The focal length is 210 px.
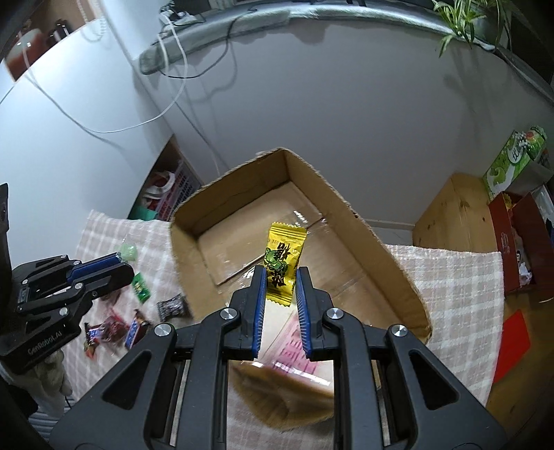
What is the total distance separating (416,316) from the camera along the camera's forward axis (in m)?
0.150

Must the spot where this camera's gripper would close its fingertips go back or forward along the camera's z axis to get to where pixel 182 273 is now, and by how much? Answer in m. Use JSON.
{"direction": "forward", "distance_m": 0.064}

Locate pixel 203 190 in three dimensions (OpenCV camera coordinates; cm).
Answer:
(-8.4, -3.2, 23.0)

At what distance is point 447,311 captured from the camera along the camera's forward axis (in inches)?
6.80

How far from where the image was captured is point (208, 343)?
6.3cm

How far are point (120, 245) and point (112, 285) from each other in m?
0.231

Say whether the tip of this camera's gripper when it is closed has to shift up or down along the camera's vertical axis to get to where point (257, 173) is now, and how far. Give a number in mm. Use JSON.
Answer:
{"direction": "up", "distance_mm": 91}

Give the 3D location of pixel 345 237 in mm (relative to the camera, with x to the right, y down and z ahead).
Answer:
(73, 21, 224)

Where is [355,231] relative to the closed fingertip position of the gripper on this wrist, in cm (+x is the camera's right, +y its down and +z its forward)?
(7.4, -2.4, 7.0)

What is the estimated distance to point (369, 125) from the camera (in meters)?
0.479

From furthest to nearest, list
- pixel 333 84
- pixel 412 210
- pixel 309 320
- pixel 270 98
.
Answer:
pixel 412 210, pixel 270 98, pixel 333 84, pixel 309 320

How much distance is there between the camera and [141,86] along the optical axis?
44.3cm

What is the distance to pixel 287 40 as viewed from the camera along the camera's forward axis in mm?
326

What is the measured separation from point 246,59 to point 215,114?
0.206m

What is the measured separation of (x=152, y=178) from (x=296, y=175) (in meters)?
0.706

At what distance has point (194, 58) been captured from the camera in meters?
0.382

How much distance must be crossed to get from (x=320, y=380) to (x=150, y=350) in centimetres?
12.2

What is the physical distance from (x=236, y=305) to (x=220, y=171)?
2.562 feet

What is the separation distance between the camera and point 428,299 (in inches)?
7.32

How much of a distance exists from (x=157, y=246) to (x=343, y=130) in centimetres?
50.7

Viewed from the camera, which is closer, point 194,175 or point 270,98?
point 270,98

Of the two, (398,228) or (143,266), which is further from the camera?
(398,228)

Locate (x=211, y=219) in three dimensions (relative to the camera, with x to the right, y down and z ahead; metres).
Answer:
(-0.086, 0.001, 0.267)

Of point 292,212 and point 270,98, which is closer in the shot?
point 292,212

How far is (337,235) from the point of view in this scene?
0.239m

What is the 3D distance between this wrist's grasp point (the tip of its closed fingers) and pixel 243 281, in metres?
0.118

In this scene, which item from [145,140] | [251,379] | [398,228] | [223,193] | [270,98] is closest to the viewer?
[251,379]
